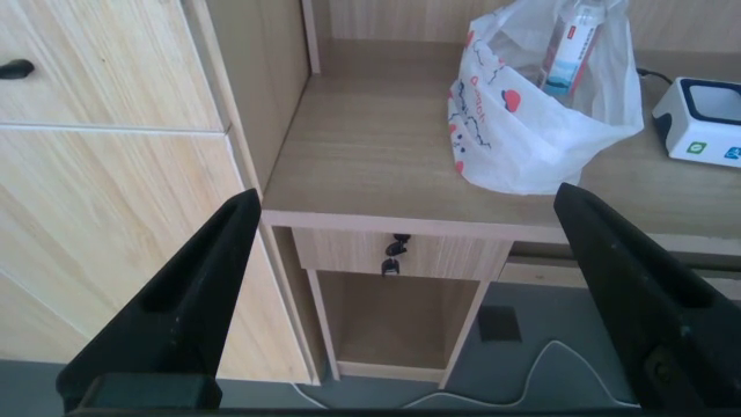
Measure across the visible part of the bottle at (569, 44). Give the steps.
Physical size: about 5.3 cm
Edge pixels: (551, 37), (589, 53)
Size in the image = sqrt((589 - 551)^2 + (53 - 37)^2) = 41 px
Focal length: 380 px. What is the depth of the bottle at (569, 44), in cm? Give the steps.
Distance from the camera = focal length * physical size / size in the image = 380 * 5.3 / 41 = 49.1 cm
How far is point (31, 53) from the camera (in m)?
0.32
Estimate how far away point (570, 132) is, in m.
0.39
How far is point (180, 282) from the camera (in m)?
0.09
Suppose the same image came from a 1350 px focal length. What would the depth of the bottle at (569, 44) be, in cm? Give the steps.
Distance from the camera = focal length * physical size / size in the image = 1350 * 5.3 / 41 = 174.5 cm
